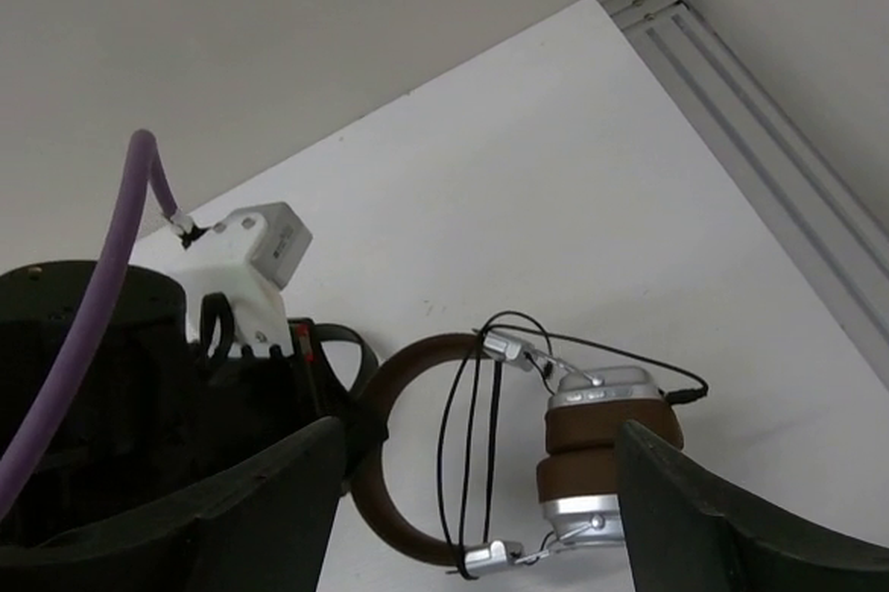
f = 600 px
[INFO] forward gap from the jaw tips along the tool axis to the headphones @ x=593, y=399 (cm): 10
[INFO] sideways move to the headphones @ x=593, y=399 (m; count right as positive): +0.05
